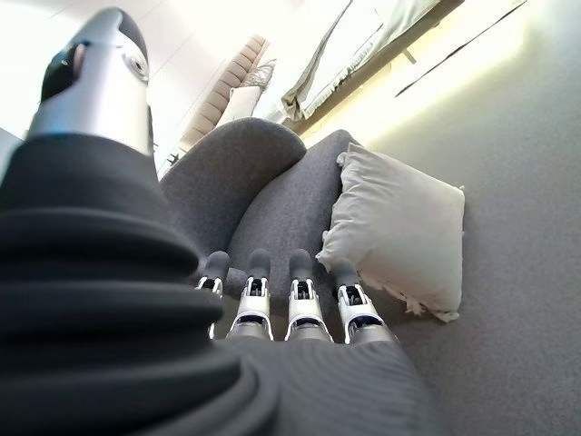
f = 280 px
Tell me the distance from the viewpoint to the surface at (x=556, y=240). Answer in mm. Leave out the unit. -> 626
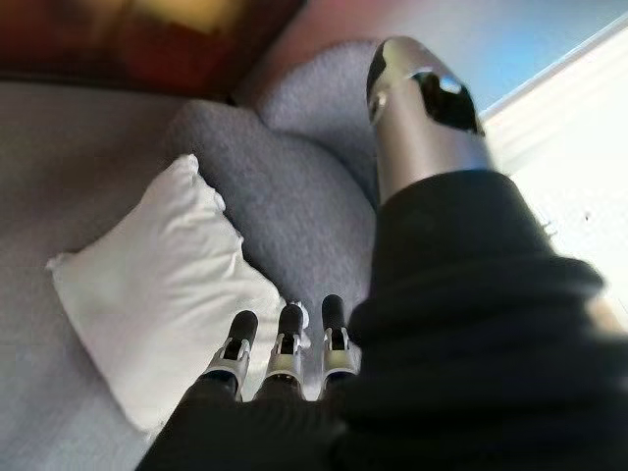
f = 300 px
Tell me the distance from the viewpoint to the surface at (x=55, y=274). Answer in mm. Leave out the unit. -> 572
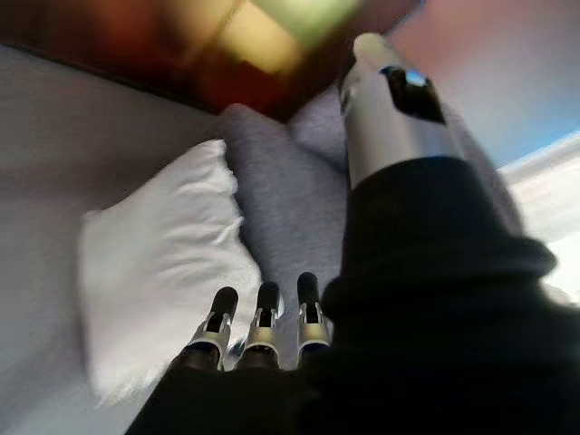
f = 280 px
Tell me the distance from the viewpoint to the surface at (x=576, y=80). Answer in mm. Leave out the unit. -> 807
